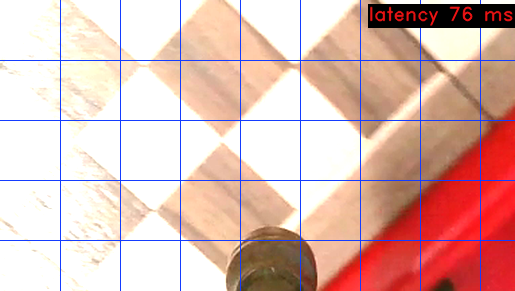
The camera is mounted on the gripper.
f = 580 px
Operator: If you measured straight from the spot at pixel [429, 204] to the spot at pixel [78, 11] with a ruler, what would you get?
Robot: About 11.3 centimetres
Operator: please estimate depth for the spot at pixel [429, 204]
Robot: About 16.4 centimetres
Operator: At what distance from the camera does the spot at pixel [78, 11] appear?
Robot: About 16.2 centimetres
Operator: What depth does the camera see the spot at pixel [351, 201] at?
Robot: About 17.2 centimetres
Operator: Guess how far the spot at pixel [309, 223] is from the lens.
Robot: About 17.3 centimetres
